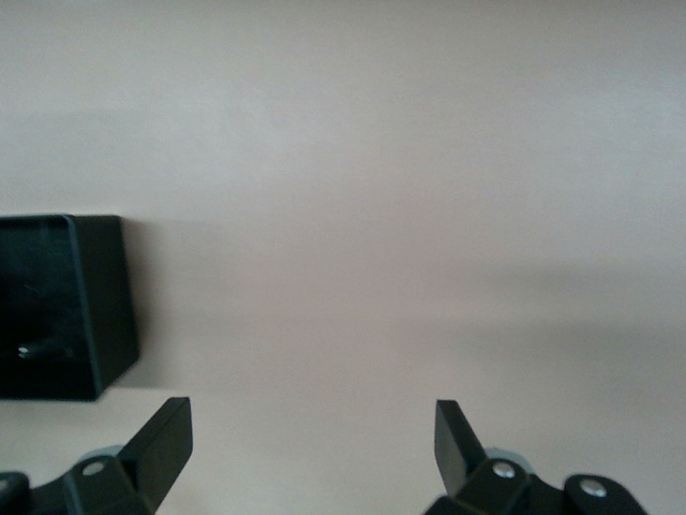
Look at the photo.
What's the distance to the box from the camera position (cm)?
approx. 60.1 cm
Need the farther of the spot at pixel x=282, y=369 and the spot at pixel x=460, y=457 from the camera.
the spot at pixel x=282, y=369
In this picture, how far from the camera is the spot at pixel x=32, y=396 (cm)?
approx. 57.1 cm
